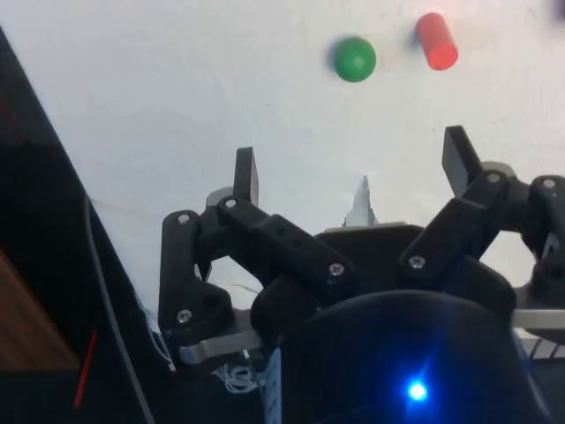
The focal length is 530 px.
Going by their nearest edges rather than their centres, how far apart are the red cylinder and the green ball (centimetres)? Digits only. 4
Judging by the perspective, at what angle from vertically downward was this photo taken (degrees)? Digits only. 47
